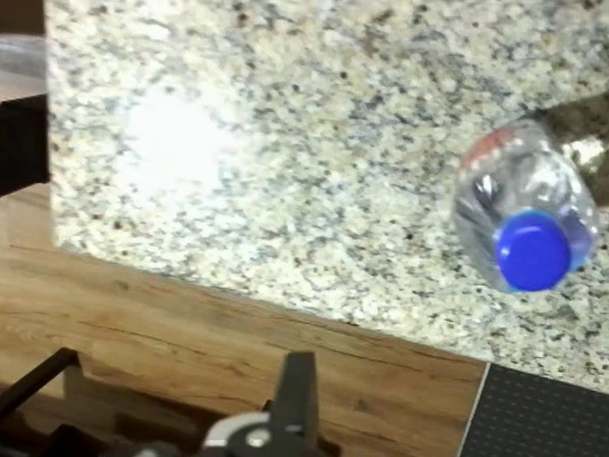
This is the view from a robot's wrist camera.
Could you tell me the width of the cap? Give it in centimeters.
3.0cm.
